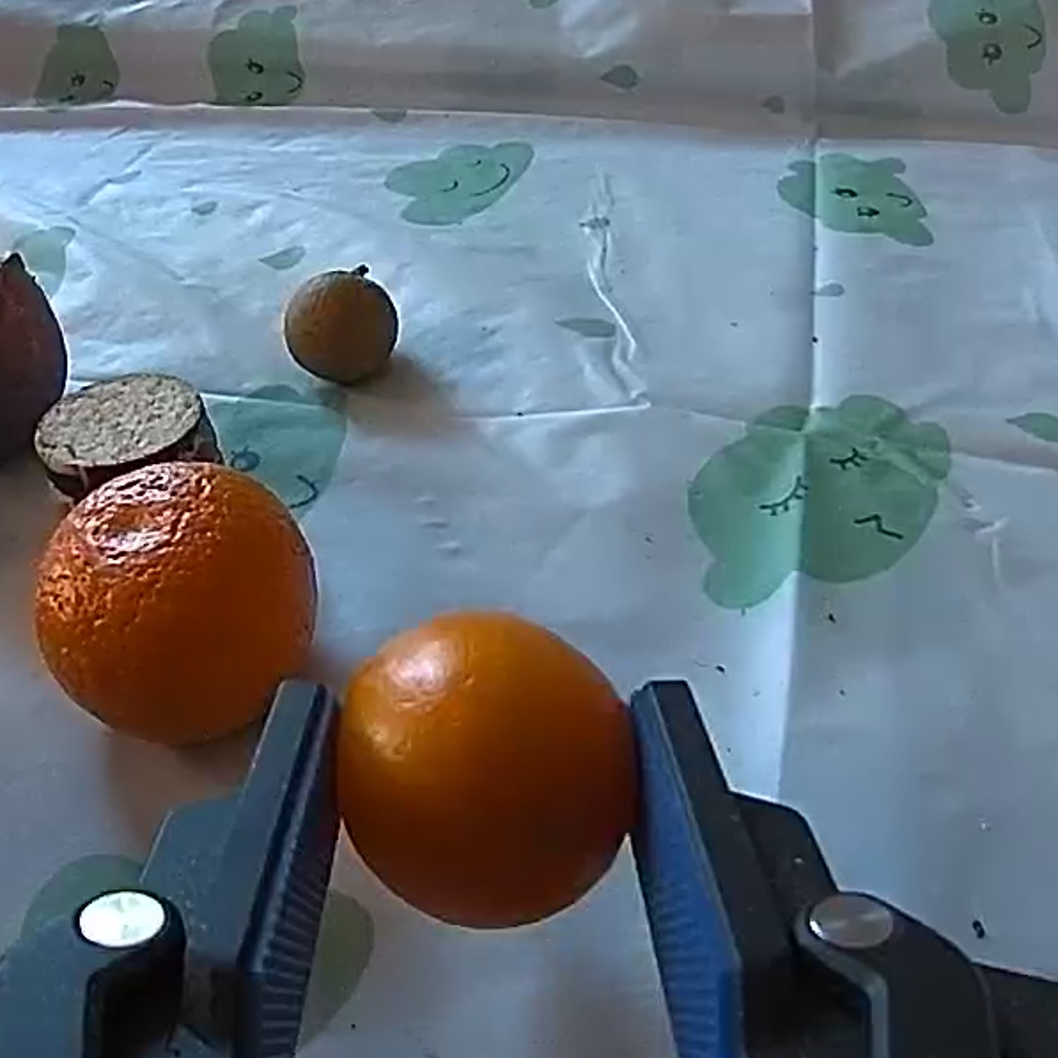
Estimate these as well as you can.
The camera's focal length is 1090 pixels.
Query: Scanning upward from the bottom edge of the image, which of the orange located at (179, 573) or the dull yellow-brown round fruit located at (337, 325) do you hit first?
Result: the orange
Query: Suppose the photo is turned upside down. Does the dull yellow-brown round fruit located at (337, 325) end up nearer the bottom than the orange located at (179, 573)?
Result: yes
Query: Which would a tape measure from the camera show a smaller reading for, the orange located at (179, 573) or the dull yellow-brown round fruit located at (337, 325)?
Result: the orange
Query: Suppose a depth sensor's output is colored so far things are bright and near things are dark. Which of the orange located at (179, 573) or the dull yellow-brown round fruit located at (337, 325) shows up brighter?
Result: the dull yellow-brown round fruit
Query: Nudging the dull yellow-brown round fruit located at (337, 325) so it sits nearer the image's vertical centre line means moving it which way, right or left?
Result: right
